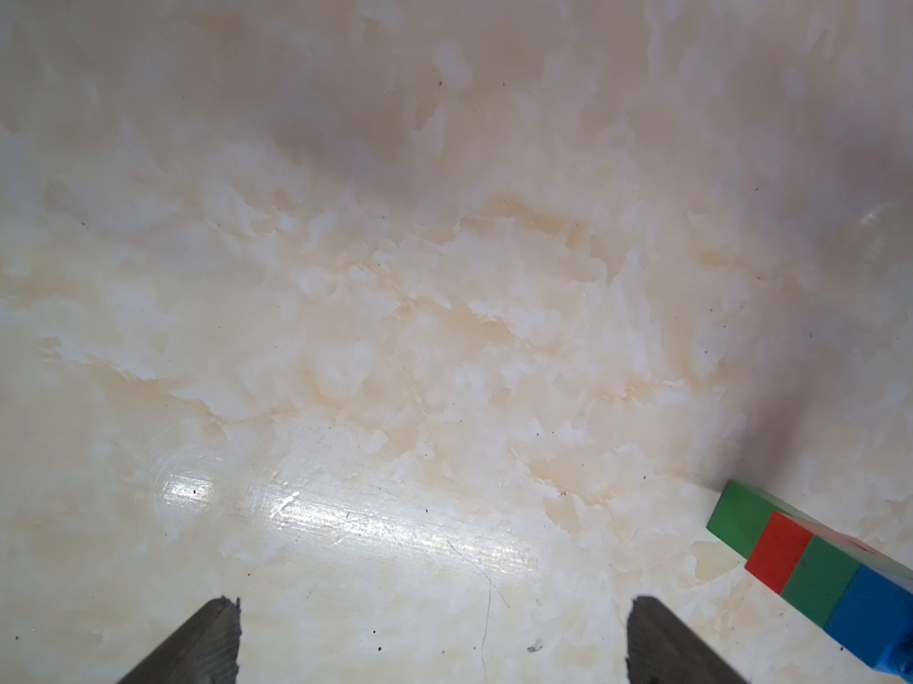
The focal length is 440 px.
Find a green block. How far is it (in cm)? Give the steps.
Location: (744, 506)
Edge pixels: (742, 556), (776, 498)
Apparent size = sqrt((776 - 742)**2 + (556 - 498)**2) = 67 px
Real size ~ 3.5 cm
Depth = focal length * real size / apparent size = 440 * 3.5 / 67 = 23.0 cm
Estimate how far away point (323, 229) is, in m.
0.180
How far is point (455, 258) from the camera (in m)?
0.194
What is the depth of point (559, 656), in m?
0.257
